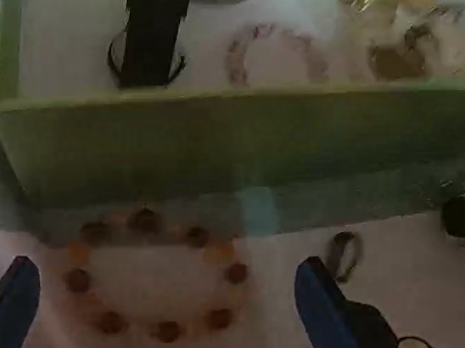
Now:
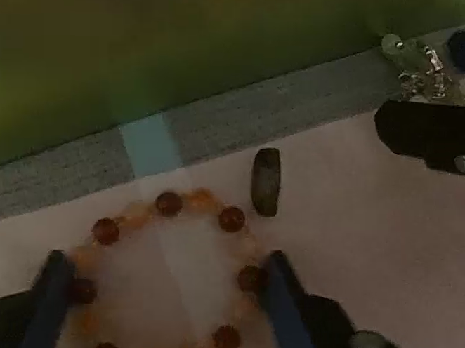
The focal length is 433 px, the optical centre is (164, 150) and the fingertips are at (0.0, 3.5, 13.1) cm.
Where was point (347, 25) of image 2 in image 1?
[422, 144]
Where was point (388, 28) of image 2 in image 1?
[450, 148]
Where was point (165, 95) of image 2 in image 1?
[274, 172]
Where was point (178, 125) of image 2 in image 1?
[282, 200]
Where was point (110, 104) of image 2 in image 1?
[234, 174]
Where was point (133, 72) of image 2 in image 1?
[256, 156]
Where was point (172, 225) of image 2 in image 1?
[267, 276]
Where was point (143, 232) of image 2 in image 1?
[245, 279]
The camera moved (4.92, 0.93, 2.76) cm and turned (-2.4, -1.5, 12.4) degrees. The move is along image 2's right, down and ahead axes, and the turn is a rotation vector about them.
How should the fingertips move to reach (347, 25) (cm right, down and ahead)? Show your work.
In image 1: (422, 144)
Lens distortion: too large to triangulate
Depth ≈ 13.2 cm
Right of the camera ≈ 6.1 cm
Down from the camera ≈ -4.2 cm
Offset = (right, down, depth) - fingertips = (6.1, -4.2, 13.2) - (0.0, 3.5, 13.1) = (6.1, -7.7, 0.1) cm
Would closing now pinch that exact spot? no
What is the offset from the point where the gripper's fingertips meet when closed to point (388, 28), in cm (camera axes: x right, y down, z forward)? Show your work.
In image 1: (450, 148)
Lens distortion: too large to triangulate
Depth ≈ 14.3 cm
Right of the camera ≈ 8.5 cm
Down from the camera ≈ -4.6 cm
Offset = (right, down, depth) - fingertips = (8.5, -4.6, 14.3) - (0.0, 3.5, 13.1) = (8.5, -8.1, 1.2) cm
Would closing now pinch that exact spot? no
